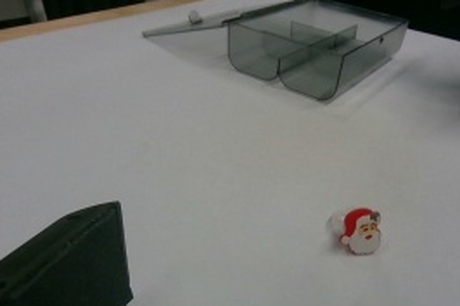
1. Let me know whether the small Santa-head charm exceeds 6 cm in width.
no
